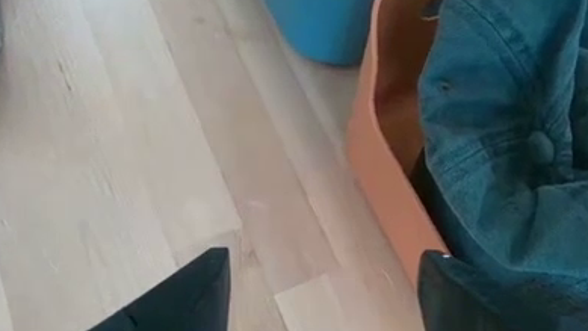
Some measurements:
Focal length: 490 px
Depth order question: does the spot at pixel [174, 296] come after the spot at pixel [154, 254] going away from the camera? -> no
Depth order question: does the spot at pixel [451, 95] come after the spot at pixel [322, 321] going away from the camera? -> no
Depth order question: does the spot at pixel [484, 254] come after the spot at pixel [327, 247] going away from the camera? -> no
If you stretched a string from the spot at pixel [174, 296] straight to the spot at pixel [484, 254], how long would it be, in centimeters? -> about 17.8cm
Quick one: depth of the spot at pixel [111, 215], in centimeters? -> about 29.4cm
